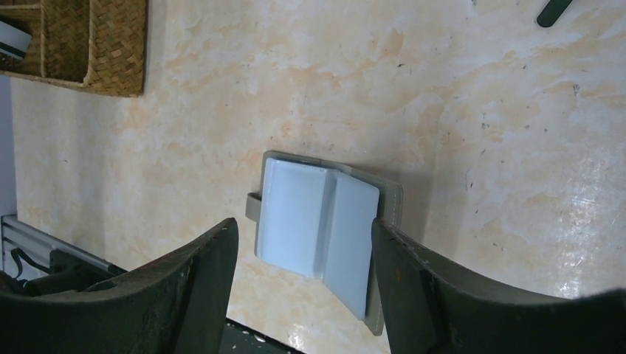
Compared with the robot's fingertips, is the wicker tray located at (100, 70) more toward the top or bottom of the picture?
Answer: top
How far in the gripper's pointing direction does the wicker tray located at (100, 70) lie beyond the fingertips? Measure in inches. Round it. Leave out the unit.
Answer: 9
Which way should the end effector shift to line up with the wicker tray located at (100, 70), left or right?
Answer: left
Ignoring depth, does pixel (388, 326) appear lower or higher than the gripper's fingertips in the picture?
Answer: lower
